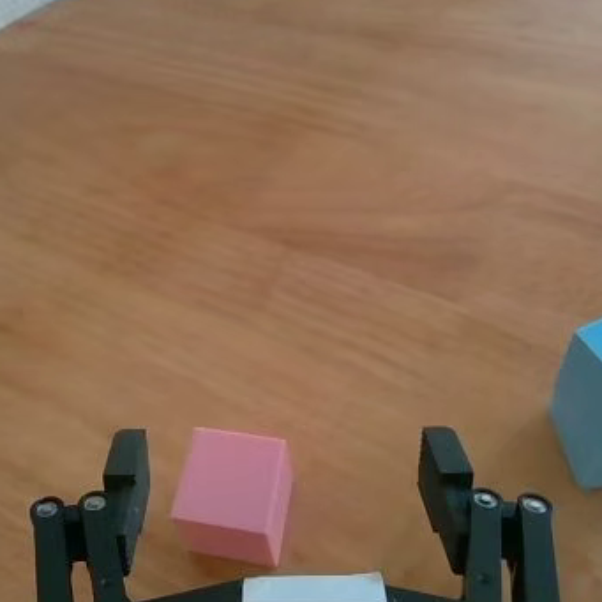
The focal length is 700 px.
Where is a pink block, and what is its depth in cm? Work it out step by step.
Pixel: (232, 493)
Endpoints: (221, 556), (244, 433)
Apparent span = sqrt((244 - 221)^2 + (556 - 433)^2) = 125 px
Actual span: about 4.0 cm
Distance = focal length * actual span / apparent span = 700 * 4.0 / 125 = 22.4 cm
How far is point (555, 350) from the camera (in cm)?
25.7
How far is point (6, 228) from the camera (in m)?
0.34
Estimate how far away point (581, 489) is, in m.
0.22
